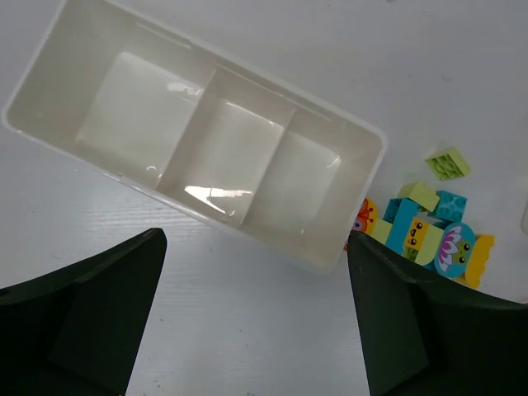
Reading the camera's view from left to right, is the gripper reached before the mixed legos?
yes
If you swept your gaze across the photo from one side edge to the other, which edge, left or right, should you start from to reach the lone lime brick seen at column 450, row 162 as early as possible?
right
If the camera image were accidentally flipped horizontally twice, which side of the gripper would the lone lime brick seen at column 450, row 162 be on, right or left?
right
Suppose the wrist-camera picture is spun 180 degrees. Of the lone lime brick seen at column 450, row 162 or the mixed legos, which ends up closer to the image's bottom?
the lone lime brick
